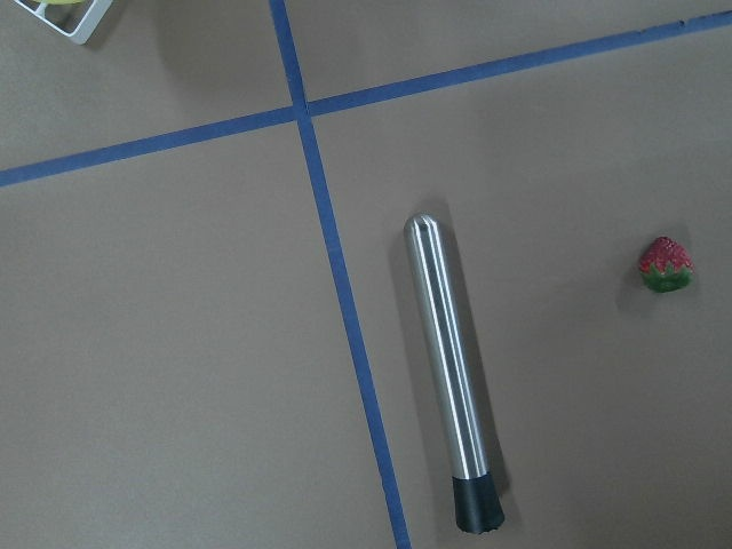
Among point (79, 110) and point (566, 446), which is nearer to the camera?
point (79, 110)

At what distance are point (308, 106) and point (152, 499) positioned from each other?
0.283 metres

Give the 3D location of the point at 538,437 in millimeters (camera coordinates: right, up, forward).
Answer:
(119, -111, 367)

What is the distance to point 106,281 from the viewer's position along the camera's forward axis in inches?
13.79

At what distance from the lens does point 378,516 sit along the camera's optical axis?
0.365 m

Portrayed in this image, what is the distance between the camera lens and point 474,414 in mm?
349

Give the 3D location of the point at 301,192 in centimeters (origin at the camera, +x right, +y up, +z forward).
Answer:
(-4.3, 5.6, 35.3)

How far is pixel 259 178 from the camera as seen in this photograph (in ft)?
1.153

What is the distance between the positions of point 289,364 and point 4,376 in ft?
0.619

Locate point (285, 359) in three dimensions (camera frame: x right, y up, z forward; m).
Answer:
(-0.054, -0.056, 0.358)

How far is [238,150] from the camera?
350 mm

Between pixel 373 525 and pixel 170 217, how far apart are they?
0.250 meters

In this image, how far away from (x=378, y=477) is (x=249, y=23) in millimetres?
315

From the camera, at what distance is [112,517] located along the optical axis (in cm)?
35.7

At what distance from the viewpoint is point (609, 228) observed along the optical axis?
1.187ft

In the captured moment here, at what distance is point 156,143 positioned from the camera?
0.348m

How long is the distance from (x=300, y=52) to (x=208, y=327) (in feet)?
0.630

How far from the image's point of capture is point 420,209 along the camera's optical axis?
0.357 meters

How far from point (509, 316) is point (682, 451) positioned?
0.157m
